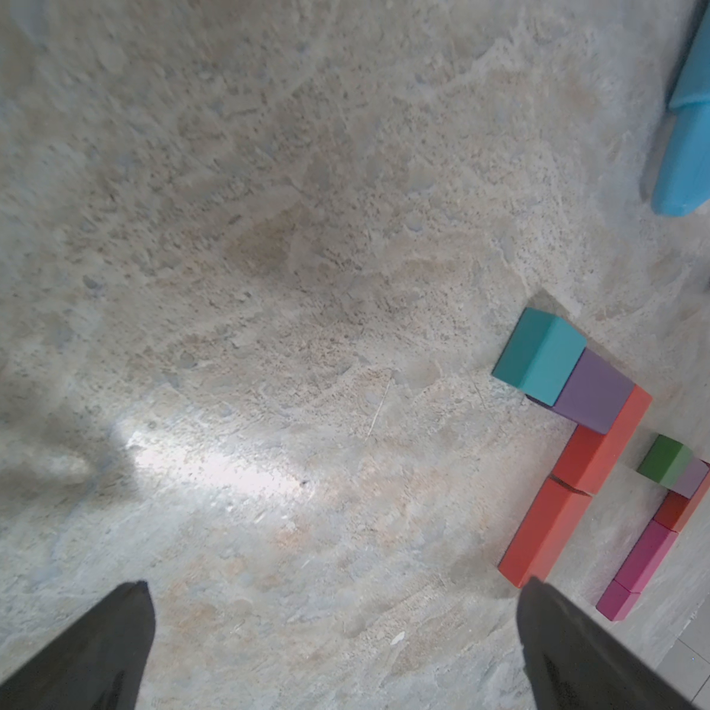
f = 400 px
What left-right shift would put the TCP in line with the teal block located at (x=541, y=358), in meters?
Best guess: 0.079 meters right.

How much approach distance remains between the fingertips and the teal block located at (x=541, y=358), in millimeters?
About 77 millimeters.

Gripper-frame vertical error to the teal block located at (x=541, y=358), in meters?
Shift 0.022 meters up.

